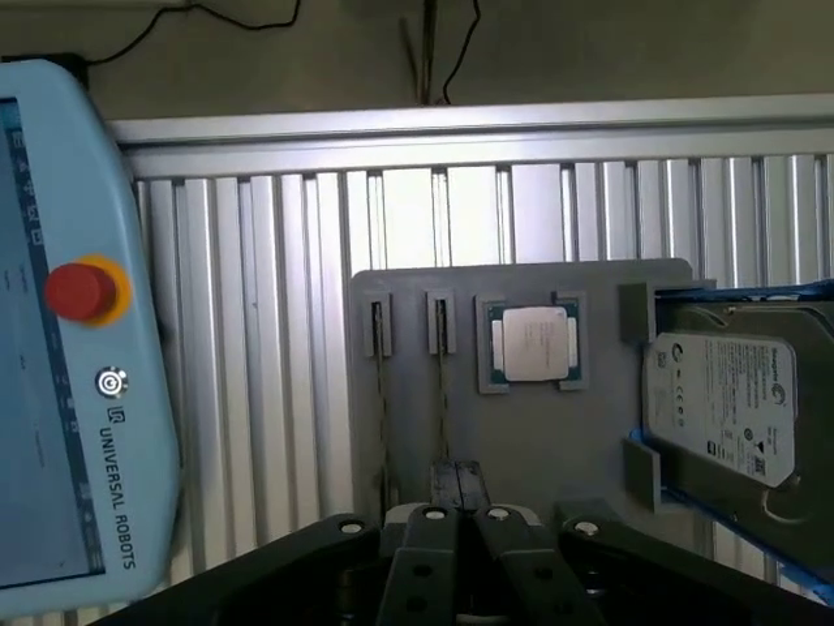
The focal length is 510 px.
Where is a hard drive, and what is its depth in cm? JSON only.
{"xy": [736, 372], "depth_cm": 22.1}
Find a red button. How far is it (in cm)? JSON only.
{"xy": [80, 287], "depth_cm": 25.3}
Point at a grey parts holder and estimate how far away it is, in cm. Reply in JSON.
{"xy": [545, 442], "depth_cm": 31.0}
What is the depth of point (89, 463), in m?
0.277
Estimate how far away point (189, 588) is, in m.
0.079
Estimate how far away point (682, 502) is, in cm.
27.0
